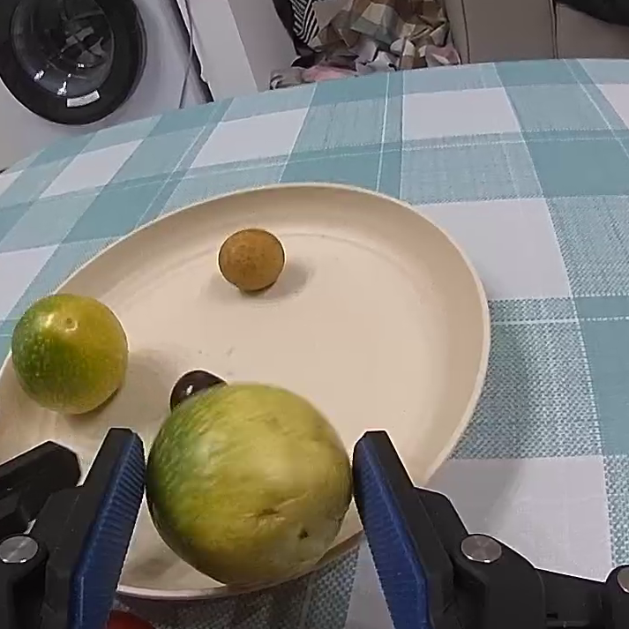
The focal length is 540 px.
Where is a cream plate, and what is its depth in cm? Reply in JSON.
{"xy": [371, 322], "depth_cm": 21.0}
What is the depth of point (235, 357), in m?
0.219
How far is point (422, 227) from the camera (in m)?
0.207
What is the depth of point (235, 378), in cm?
21.1
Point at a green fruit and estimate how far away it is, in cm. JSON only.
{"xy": [249, 469], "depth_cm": 10.2}
